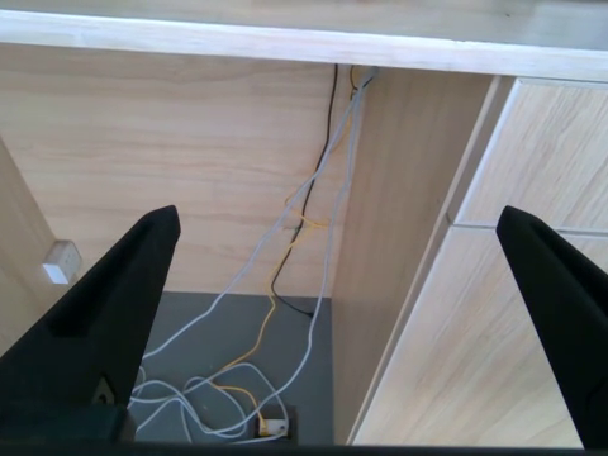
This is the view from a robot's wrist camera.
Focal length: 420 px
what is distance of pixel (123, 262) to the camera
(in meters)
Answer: Approximately 0.103 meters.
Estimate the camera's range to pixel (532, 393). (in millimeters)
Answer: Approximately 589 millimeters.
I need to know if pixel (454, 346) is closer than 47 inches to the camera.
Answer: Yes.
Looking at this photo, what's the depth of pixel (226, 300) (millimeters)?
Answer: Approximately 1183 millimeters.
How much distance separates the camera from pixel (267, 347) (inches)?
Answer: Approximately 43.6 inches.
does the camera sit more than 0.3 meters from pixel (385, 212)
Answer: Yes.
